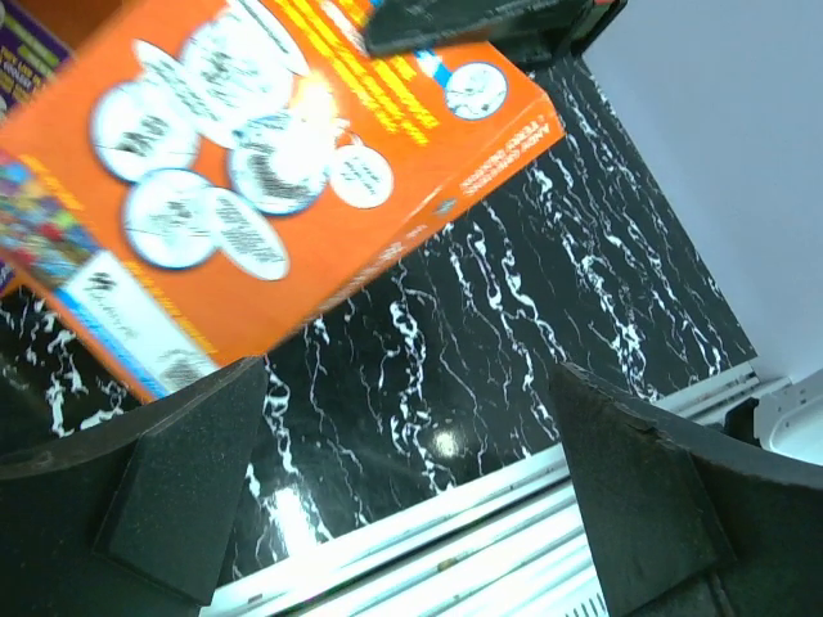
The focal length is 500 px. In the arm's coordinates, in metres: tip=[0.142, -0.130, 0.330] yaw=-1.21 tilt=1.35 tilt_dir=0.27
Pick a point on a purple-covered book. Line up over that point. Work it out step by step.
Purple-covered book: pixel (32, 54)
Where the gripper would land: (260, 498)
Error right in the picture ≈ -0.214 m
Error up in the picture ≈ 0.266 m
Picture right, in the arm's axes = (cos(yaw), sin(yaw)) = (cos(-1.21), sin(-1.21)) = (0.353, -0.936)
Picture up, in the arm's axes = (-sin(yaw), cos(yaw)) = (0.936, 0.353)
Move = error right · picture right + error up · picture up = -0.214 · (0.353, -0.936) + 0.266 · (0.936, 0.353) = (0.173, 0.294) m
Goal = tip + move = (0.142, -0.130) + (0.173, 0.294) = (0.315, 0.164) m
Length of the move = √(0.173² + 0.294²) = 0.341 m
Lined up before moving (within 0.02 m)? 0.341 ≥ 0.02, so no
